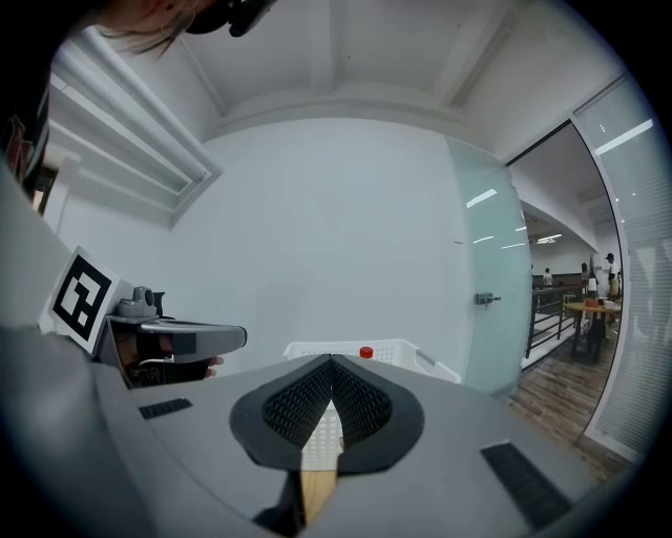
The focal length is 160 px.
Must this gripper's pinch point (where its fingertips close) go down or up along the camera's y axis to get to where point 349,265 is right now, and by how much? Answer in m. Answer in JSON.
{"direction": "up", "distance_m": 0.093}

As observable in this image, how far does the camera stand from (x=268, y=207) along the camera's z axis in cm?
96.8

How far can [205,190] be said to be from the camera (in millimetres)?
981

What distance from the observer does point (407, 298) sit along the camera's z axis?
0.943 meters

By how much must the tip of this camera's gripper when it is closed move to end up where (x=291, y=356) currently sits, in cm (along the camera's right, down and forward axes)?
(-10.9, 17.3, 27.9)

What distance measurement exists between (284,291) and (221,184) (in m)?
0.981

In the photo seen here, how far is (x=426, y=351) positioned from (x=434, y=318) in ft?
0.758

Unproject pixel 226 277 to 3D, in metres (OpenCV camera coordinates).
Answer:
(-0.728, 0.040, 0.945)

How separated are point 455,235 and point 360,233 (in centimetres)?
70.5

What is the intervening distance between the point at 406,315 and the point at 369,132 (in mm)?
1391

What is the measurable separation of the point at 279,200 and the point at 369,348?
1007mm

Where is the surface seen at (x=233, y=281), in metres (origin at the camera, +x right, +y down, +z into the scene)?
(-0.667, 0.060, 0.944)

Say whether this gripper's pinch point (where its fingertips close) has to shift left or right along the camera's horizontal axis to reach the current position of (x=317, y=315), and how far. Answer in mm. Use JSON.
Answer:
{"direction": "left", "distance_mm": 97}

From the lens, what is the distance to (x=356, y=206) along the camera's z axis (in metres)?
0.968

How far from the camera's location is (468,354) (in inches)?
36.04

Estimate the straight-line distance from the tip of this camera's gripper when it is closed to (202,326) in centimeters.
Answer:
10.0

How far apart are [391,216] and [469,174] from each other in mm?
852

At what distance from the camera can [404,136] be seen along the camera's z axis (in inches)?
39.61

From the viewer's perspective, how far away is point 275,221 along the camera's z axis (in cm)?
96.3

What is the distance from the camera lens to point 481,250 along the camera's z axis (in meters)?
0.899

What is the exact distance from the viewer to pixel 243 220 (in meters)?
0.964

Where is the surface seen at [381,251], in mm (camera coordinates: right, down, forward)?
(290, -126, 956)
